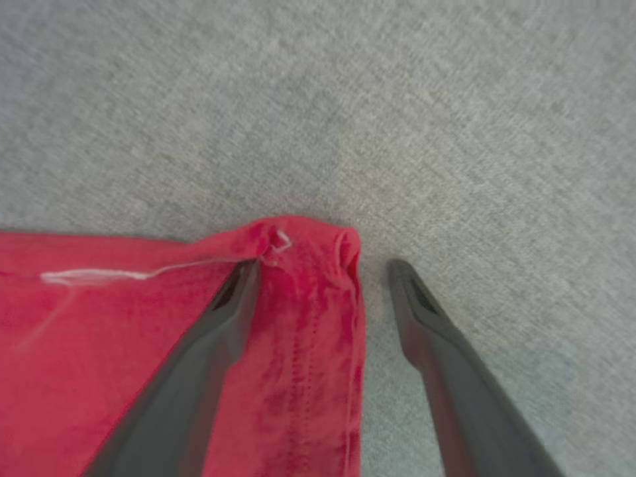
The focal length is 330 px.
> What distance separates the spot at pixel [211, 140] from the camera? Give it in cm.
About 8.2 cm from the camera.
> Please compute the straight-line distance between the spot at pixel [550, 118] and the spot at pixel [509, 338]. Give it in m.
Looks like 0.064 m.
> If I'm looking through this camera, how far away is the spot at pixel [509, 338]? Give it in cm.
The spot at pixel [509, 338] sits about 10.0 cm away.
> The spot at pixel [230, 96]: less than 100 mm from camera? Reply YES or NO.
YES
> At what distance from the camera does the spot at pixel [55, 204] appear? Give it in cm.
It's 8.5 cm away.
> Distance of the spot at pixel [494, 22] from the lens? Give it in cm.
7.9 cm, roughly.
